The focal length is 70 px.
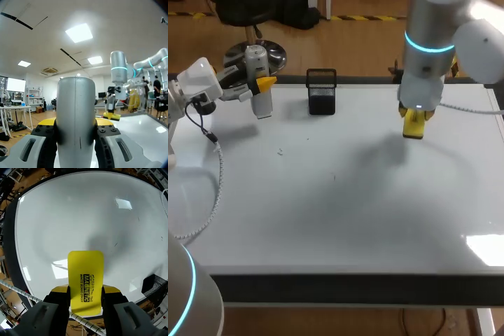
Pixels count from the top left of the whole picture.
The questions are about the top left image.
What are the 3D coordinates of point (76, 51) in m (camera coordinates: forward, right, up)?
(2.666, -0.269, 1.238)

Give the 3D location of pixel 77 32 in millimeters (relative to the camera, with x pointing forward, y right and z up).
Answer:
(1596, -125, 1354)

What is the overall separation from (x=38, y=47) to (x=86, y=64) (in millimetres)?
2498

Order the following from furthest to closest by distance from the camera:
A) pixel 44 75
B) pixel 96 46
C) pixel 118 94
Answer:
pixel 44 75, pixel 96 46, pixel 118 94

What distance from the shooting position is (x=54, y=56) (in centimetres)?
271.6

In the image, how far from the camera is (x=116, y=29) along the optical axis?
1530 mm

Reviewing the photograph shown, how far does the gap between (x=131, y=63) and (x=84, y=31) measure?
3.429 metres

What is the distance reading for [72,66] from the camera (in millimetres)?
4016

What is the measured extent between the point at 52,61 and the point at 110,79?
3793 millimetres

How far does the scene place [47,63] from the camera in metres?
3.233

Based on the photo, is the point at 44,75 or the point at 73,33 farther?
the point at 44,75

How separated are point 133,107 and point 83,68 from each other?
3.491 metres

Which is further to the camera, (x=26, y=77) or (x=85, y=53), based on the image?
(x=26, y=77)

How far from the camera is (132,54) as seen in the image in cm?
265.2

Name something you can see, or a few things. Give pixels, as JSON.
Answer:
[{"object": "probe", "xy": [75, 101]}]

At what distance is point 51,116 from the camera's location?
3.287m

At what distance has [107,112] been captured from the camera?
39.3 centimetres

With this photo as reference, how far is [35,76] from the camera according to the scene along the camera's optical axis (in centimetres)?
428.8
